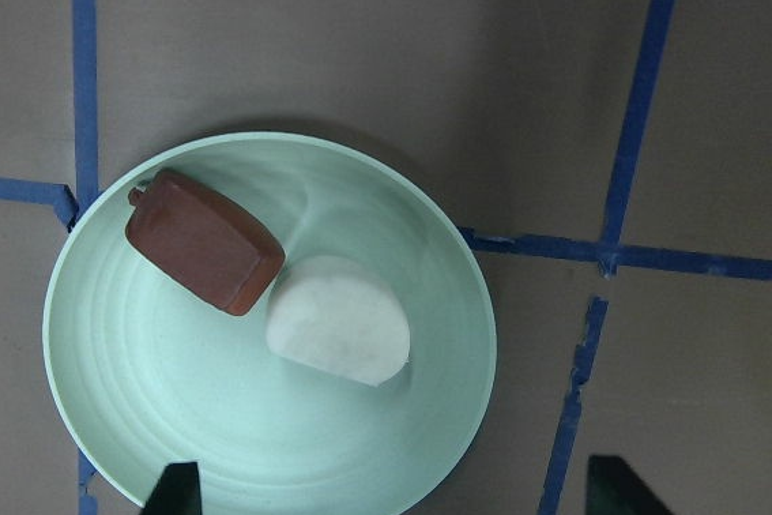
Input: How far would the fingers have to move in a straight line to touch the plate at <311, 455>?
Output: Around 16.2 centimeters.
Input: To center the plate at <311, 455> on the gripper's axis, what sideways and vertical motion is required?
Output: Left: 2.7 centimeters and down: 6.1 centimeters.
